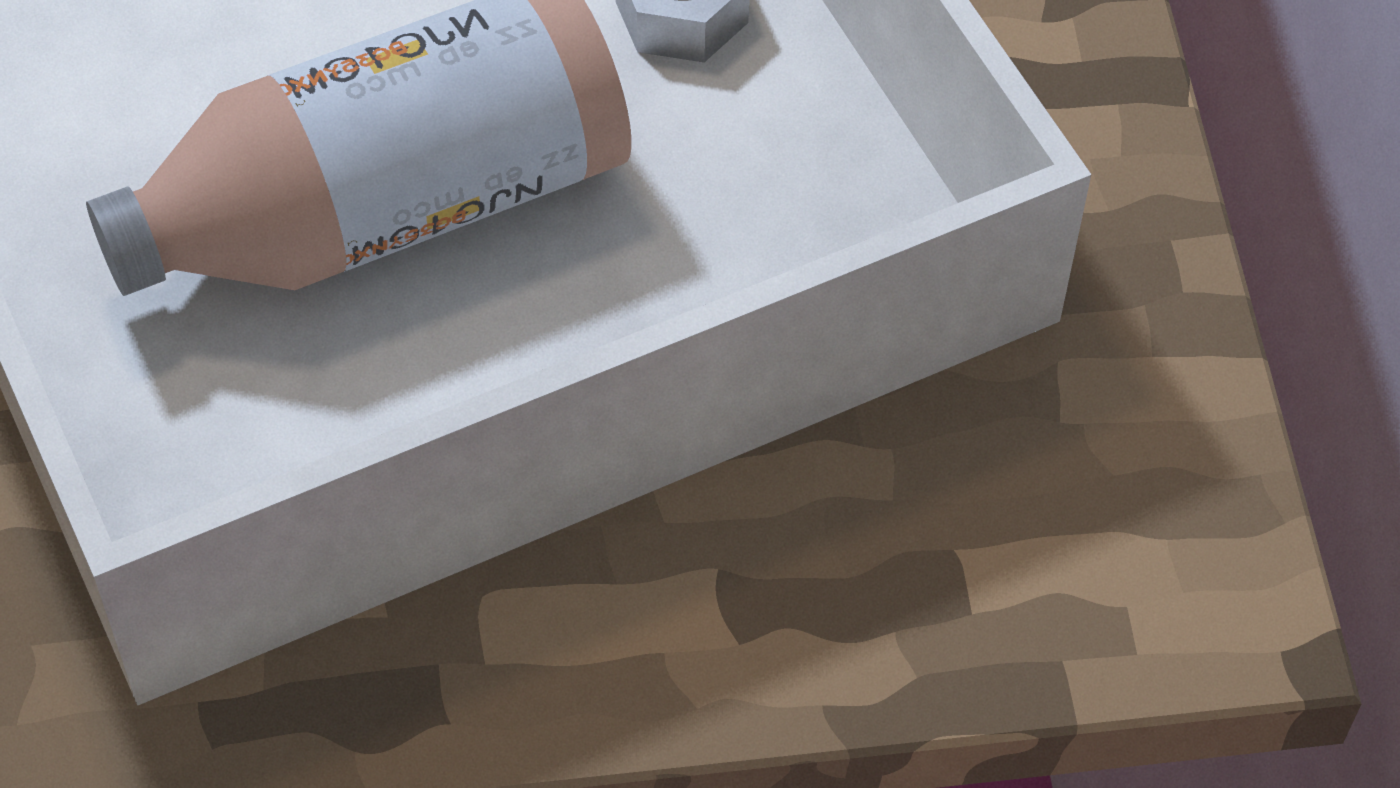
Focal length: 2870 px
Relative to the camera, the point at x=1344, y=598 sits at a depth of 113.1 cm.
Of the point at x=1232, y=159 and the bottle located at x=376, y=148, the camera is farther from the point at x=1232, y=159.
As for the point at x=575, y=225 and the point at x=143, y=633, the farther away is the point at x=575, y=225.
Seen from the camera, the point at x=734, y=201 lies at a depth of 90.2 cm.
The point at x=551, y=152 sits 86.2 cm from the camera.
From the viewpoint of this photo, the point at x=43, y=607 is 82.5 cm away.
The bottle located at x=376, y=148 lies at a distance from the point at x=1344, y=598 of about 47.8 cm.
